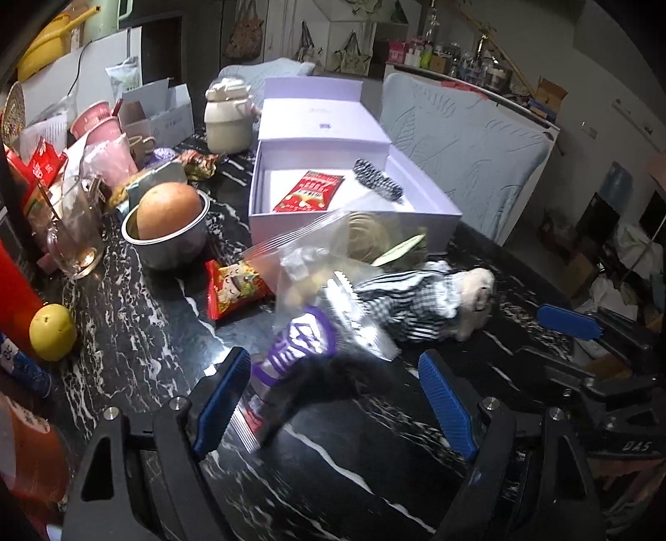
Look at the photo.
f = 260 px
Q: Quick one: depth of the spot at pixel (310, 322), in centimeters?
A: Approximately 14.6 centimeters.
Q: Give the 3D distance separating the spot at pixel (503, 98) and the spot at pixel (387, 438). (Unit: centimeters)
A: They're about 165.8 centimeters apart.
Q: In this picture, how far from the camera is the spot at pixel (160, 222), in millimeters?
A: I'd say 186 millimeters.
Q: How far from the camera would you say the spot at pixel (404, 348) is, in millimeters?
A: That's 203 millimeters.
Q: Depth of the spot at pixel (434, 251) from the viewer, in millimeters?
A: Looks like 285 millimeters.
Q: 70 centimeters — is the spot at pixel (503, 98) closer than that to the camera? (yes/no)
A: no
